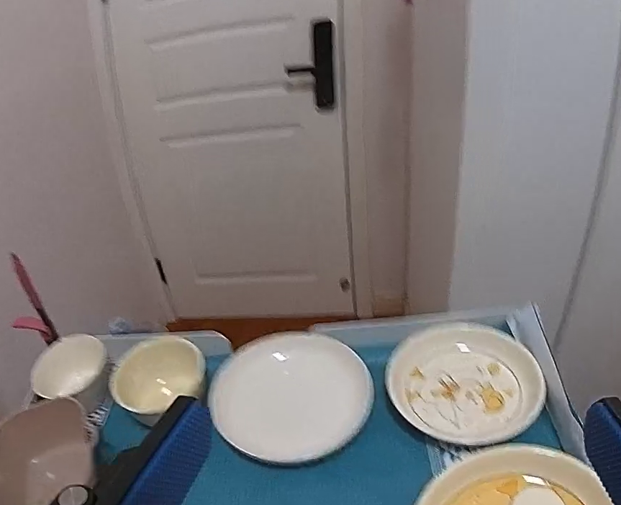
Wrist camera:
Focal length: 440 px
[request] Judging from the image, how far is the plain white plate at [291, 405] from the beige heart-shaped bowl at [38, 450]? Reply in plain English.
[reply] 34.7 centimeters or so.
[request] Is the beige heart-shaped bowl at [38, 450] or is the spot at [175, 320] the farther one from the camera? Reply in plain English.
[reply] Farther: the spot at [175, 320]
[request] How much farther from the camera is the white door at [242, 73] than the cream patterned plate at [463, 383]? Reply in plain English.
[reply] Just about 83.0 centimeters.
